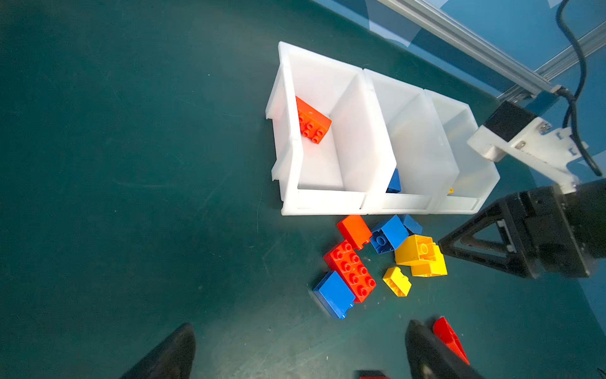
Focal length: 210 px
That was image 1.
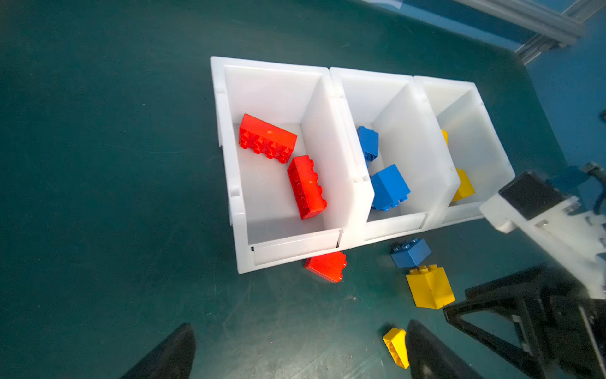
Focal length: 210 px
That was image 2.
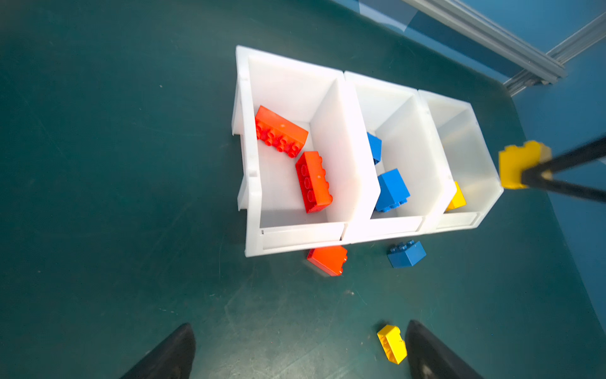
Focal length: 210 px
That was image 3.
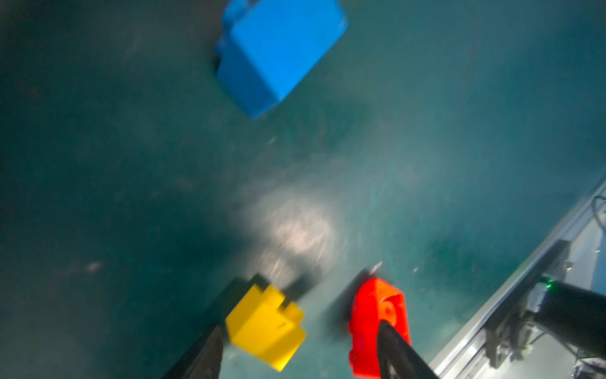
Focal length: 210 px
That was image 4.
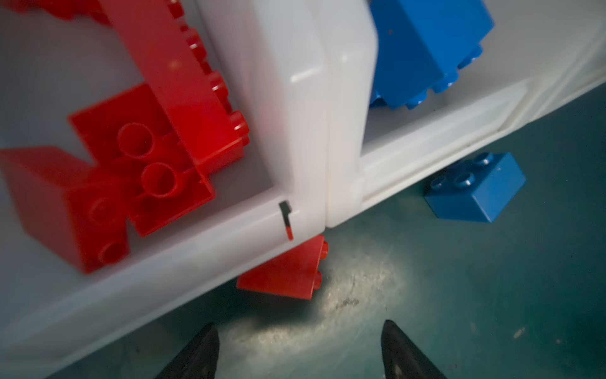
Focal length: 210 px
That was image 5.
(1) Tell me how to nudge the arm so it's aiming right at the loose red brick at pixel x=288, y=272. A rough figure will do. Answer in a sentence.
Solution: The alignment correction needed for the loose red brick at pixel x=288, y=272 in the gripper's frame is 4 mm to the left and 11 mm up.
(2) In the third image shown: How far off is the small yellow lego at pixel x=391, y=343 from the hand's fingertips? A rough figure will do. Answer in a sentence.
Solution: Measured at the fingertips, my distance to the small yellow lego at pixel x=391, y=343 is 207 mm.
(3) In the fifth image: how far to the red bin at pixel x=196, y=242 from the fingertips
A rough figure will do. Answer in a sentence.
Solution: The gap between the jaw tips and the red bin at pixel x=196, y=242 is about 57 mm.
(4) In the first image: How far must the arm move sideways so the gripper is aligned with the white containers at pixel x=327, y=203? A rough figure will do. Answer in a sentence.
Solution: Relative to the jaws, the side-to-side position of the white containers at pixel x=327, y=203 is 36 mm to the right.
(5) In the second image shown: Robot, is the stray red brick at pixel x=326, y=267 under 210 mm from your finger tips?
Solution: yes
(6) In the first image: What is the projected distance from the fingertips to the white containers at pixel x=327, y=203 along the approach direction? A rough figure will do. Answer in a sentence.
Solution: For the fingertips to be even with the white containers at pixel x=327, y=203, the arm must advance 157 mm.
